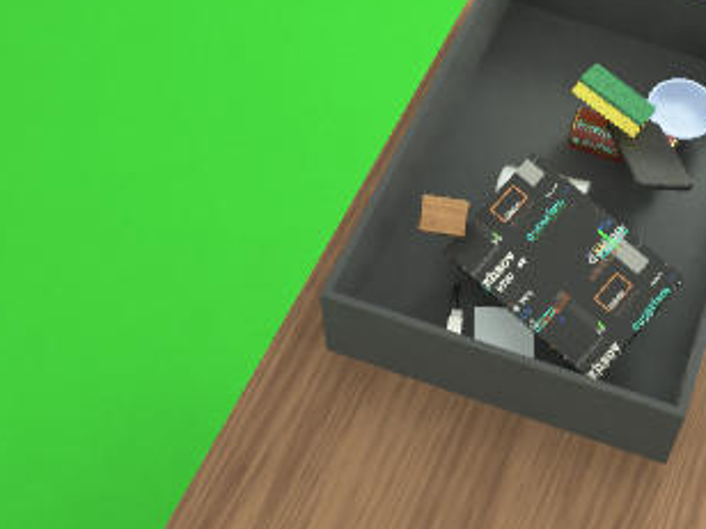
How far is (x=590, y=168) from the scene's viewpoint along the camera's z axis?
1.541 meters

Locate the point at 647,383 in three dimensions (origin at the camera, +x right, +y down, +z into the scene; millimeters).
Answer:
(331, 137, 1377)

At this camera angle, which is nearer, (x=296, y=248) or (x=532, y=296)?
(x=532, y=296)

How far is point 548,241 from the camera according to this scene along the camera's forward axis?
1395 mm

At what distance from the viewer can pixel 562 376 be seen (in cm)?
125.8

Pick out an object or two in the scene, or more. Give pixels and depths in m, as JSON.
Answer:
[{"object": "sponge", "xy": [613, 99], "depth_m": 1.458}, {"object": "phone", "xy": [649, 159], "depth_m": 1.435}, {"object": "block", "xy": [443, 216], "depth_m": 1.392}]

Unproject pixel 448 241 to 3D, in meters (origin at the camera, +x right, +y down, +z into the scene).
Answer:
(0.113, -0.027, 1.491)

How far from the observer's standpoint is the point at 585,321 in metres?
1.365

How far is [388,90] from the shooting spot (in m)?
2.430

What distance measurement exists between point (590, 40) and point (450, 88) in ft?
0.827

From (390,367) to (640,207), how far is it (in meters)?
0.378

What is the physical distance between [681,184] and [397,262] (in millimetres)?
348

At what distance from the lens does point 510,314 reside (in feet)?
4.689

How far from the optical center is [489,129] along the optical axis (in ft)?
5.183

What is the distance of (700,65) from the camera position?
1.626 metres

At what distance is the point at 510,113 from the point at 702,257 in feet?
1.045
